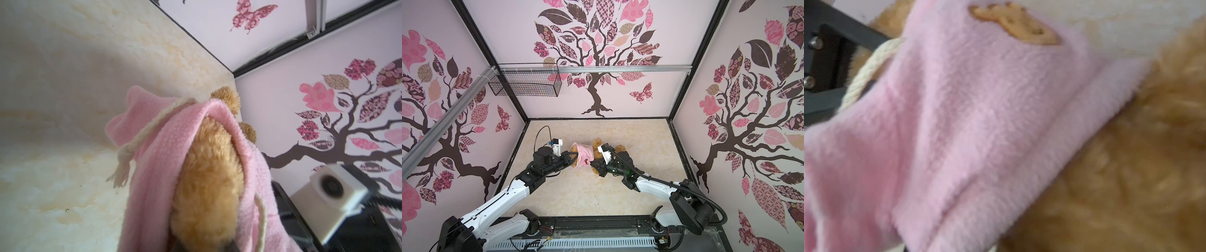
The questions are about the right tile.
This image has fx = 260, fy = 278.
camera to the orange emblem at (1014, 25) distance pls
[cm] 9.1 centimetres
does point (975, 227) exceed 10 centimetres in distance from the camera No
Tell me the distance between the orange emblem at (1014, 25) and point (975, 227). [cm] 6.1 centimetres
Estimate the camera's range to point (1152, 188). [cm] 8.9 centimetres
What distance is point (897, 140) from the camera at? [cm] 7.9 centimetres
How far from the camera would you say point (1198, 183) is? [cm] 8.5 centimetres
